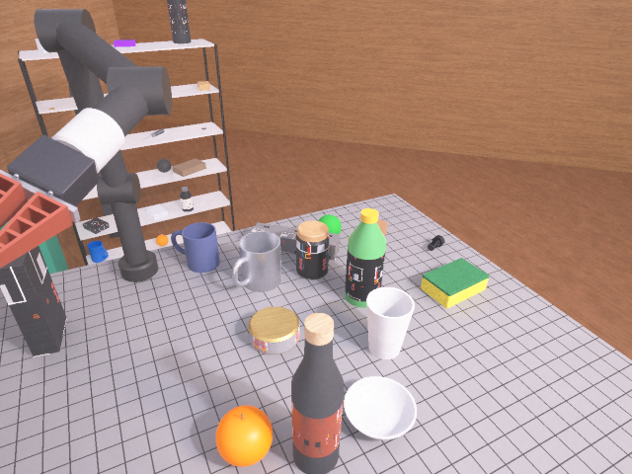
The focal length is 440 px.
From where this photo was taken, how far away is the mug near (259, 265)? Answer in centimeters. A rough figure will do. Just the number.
81

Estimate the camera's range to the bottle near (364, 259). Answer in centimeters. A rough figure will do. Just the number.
76

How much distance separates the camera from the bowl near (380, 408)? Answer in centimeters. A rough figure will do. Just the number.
63

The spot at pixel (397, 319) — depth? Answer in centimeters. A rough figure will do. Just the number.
65

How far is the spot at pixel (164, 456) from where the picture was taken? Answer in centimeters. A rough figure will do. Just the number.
57

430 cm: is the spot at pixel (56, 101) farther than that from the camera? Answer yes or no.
no

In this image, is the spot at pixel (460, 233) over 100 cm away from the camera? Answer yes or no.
yes

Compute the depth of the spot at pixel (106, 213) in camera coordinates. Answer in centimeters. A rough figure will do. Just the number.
228

